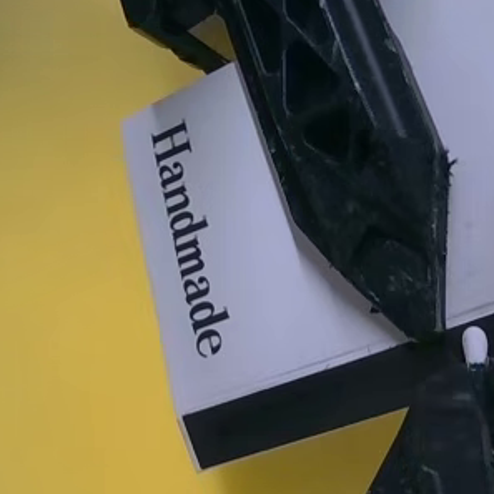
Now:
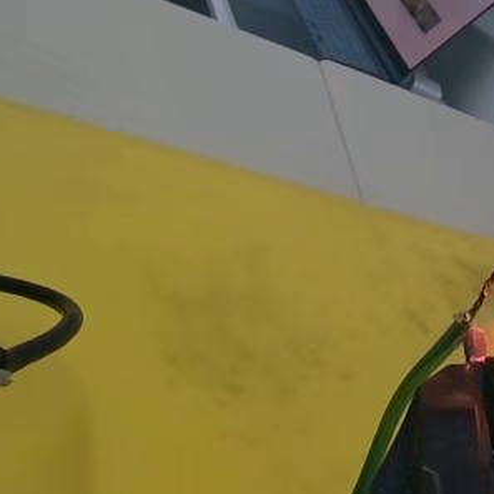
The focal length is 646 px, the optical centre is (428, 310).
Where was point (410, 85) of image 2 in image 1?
out of view
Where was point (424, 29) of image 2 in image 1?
out of view
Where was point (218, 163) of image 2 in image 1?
out of view
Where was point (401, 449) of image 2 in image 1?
on the gripper
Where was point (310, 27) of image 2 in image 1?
out of view
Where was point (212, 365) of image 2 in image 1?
out of view
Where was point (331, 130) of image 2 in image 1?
out of view
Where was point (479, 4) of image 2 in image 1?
out of view
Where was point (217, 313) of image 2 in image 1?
out of view
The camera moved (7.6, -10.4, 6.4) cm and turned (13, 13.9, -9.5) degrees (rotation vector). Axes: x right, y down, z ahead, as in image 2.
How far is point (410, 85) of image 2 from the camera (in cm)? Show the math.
In image 1: out of view, so can't triangulate
Depth by eye ~ 105.6 cm
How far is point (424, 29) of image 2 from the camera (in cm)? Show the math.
In image 1: out of view, so can't triangulate
Depth by eye ~ 106.4 cm
